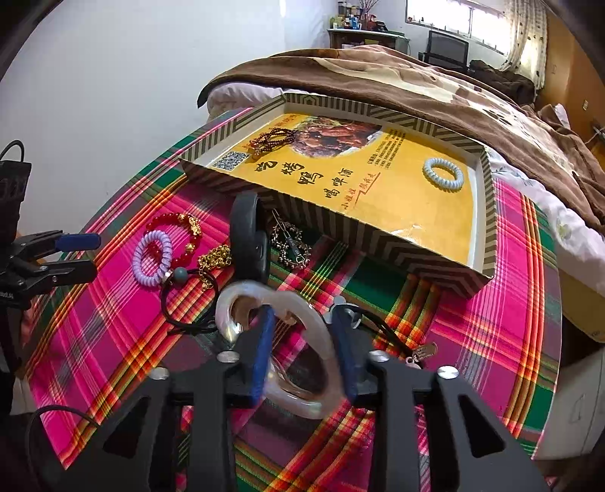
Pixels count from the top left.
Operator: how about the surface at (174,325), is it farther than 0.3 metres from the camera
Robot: No.
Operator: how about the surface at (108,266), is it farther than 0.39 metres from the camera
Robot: No.
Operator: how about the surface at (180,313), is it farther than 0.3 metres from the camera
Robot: No.
